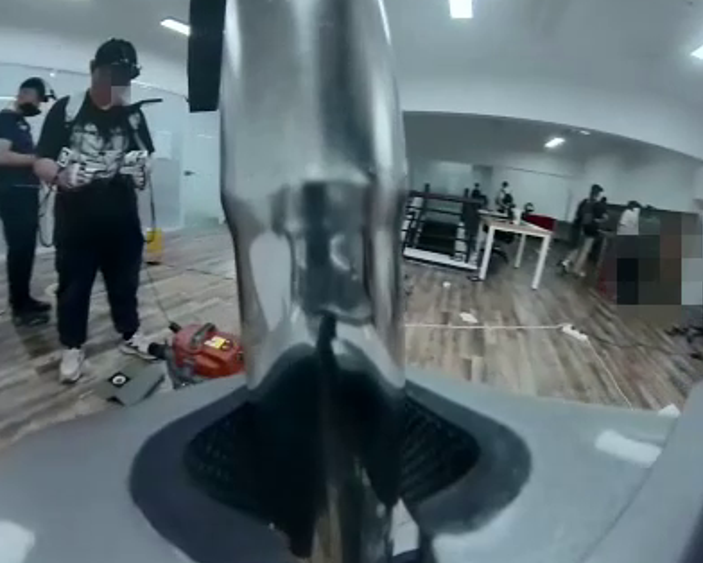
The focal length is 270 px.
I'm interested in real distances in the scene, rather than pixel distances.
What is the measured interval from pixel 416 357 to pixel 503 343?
2.557 ft

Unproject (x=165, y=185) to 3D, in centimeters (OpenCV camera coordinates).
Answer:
(-315.7, -155.9, 377.7)

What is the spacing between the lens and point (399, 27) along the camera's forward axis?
2.89m

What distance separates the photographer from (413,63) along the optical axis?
309.5cm

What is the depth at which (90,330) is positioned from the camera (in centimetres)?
135.8

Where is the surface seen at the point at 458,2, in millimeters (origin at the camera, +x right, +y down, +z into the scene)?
(1071, -2464, 1627)

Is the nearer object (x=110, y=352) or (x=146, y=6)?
(x=110, y=352)

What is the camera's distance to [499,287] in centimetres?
318.4

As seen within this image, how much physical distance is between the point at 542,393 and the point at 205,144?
19.247 ft

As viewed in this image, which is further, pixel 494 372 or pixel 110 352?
pixel 494 372

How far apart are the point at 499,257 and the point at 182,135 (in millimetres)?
6150

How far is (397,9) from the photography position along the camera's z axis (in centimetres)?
259.5

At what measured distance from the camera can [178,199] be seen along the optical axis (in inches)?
161.87

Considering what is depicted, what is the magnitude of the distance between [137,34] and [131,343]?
4.42m

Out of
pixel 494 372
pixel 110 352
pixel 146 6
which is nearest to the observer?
pixel 110 352

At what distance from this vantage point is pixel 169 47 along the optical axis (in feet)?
8.99

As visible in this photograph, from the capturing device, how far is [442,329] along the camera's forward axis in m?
2.15

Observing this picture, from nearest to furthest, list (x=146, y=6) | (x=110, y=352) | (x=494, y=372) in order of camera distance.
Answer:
(x=110, y=352), (x=494, y=372), (x=146, y=6)

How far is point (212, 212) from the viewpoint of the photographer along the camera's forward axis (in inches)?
197.12

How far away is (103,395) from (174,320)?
0.83 m

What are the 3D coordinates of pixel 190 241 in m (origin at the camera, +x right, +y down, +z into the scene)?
(-2.460, -0.565, 3.700)

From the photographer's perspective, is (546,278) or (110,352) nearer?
(110,352)

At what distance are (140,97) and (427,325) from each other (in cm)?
490.7
